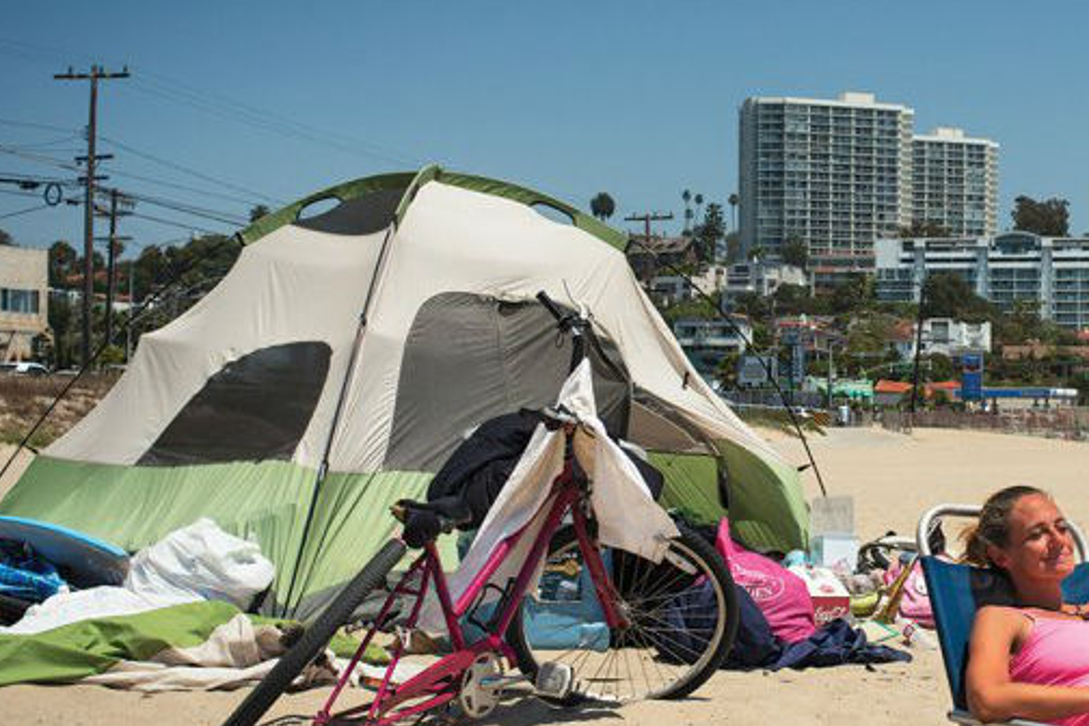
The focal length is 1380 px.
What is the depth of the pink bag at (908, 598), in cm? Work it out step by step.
Endpoints: (898, 559), (915, 624)
Actual size ~ 36.4 cm
Apparent size = sqrt((915 - 898)**2 + (624 - 559)**2) = 67 px
Distance from the camera = focal length * actual size / apparent size = 1380 * 36.4 / 67 = 749.7 cm
